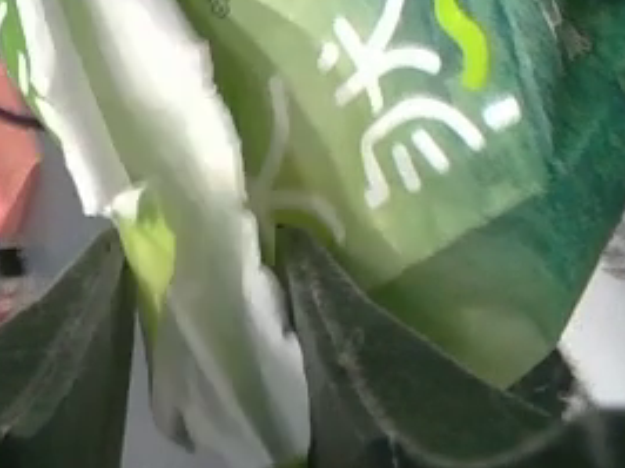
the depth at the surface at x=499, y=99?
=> about 0.13m
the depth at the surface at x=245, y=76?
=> about 0.15m
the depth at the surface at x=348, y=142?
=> about 0.14m
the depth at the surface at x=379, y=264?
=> about 0.14m
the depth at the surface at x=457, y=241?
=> about 0.14m
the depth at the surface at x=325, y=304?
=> about 0.11m
